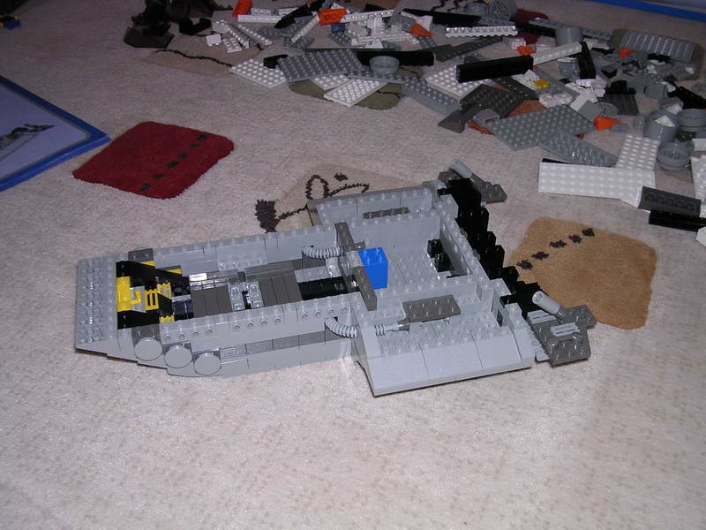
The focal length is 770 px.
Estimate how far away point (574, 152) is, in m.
0.709
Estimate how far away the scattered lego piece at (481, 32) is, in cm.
86.4
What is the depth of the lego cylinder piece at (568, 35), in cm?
87.8
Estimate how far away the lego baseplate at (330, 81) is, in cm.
81.0
